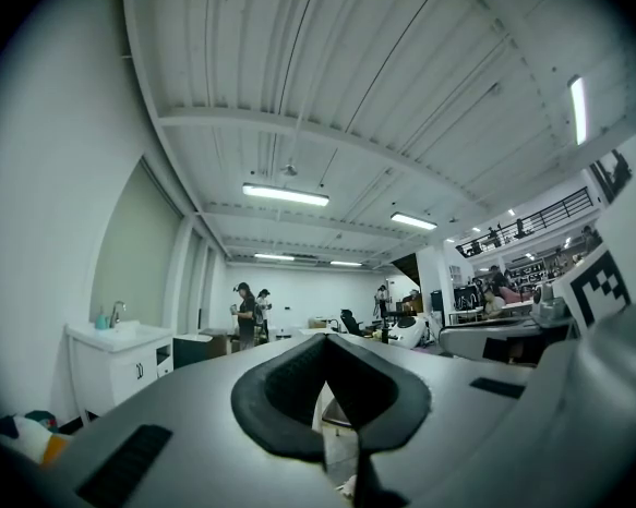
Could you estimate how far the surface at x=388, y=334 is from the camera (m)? 1.249
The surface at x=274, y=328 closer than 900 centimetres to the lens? yes
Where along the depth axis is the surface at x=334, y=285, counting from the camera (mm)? 4937
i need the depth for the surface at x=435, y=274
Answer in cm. 414.9
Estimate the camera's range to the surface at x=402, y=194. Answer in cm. 249.9
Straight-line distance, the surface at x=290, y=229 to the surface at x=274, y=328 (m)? 2.907
